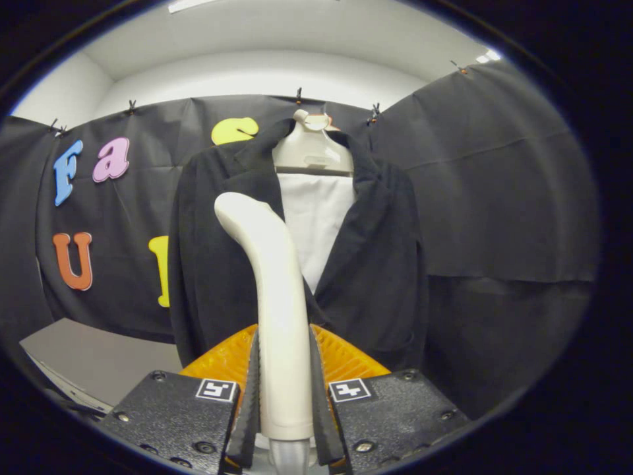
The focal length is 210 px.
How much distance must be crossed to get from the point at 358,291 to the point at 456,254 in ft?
1.367

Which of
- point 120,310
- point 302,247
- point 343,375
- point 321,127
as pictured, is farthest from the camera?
point 120,310

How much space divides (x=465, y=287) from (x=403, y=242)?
36.3cm

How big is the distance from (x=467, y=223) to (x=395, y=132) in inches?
20.02

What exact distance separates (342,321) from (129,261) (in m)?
0.769

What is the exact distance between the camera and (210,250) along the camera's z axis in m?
0.220

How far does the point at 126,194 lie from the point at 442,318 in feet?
3.914

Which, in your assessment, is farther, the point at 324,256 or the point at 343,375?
the point at 324,256

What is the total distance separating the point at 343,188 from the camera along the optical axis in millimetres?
294

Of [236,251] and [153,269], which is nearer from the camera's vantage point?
[236,251]

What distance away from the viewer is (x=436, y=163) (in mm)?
563

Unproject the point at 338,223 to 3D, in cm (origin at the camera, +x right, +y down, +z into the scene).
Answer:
(3.0, -2.1, 28.1)

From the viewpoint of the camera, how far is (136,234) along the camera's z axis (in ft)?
1.823

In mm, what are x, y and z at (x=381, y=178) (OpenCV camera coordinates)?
(103, -104, 309)

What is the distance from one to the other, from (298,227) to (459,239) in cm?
48.9

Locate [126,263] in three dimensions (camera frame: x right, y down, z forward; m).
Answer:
(-0.689, 0.109, 0.540)

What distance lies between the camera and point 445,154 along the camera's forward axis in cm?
52.3

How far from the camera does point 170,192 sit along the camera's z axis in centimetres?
60.0

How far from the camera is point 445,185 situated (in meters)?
0.539

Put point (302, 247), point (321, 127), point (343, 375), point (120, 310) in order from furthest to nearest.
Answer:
point (120, 310) → point (321, 127) → point (302, 247) → point (343, 375)

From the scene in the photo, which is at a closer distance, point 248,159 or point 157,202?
point 248,159

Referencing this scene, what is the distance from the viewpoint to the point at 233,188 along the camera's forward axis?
22.5 cm

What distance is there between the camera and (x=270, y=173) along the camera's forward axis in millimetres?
248
